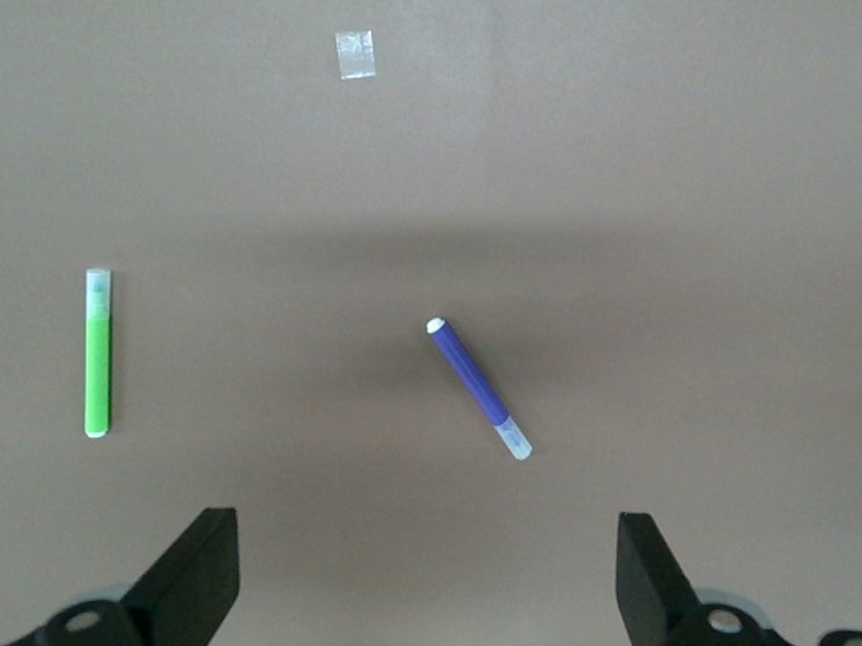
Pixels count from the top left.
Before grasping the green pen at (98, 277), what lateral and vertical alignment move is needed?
left: 26.5 cm, up: 4.0 cm

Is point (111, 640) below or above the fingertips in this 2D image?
below

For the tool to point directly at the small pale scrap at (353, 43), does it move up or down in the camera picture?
up

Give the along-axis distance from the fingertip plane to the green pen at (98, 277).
31.1 cm

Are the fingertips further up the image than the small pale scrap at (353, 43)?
no

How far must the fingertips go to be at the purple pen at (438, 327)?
31.7 cm

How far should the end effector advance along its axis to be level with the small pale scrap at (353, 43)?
29.5 cm

